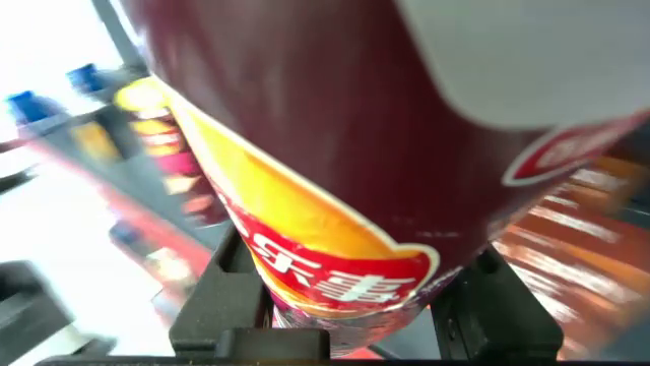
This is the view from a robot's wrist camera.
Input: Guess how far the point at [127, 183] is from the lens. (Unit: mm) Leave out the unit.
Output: 591
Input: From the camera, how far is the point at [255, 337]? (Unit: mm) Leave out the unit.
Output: 67
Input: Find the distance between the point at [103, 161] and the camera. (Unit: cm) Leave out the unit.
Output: 64.8
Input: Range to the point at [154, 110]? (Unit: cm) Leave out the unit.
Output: 37.8
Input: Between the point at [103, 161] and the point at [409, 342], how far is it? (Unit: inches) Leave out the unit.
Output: 25.2
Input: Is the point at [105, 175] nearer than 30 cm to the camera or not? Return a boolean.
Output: false
